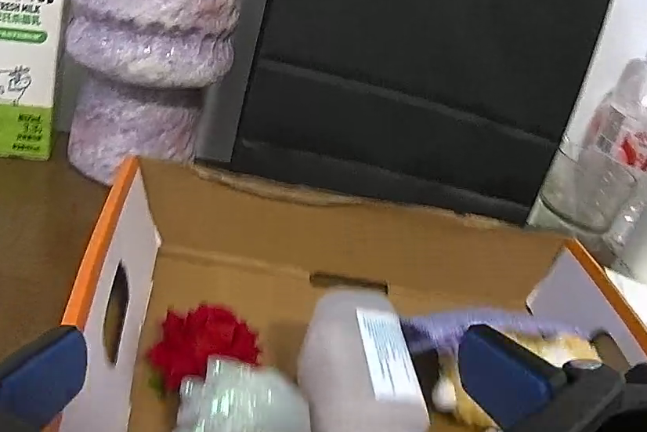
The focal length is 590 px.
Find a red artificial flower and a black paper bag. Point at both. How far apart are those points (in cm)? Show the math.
Red artificial flower: pixel (211, 331), depth: about 28.7 cm
Black paper bag: pixel (437, 5), depth: about 40.3 cm
Offset across the image: about 25.5 cm
Depth offset = 40.3 - 28.7 = 11.6 cm
Distance = sqrt(offset across the image^2 + depth offset^2) = sqrt(25.5^2 + 11.6^2) = 28.0 cm
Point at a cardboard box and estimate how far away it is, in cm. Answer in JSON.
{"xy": [181, 239], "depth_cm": 39.0}
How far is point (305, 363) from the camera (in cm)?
27.4
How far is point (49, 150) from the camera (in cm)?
46.9
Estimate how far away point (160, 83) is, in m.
0.41
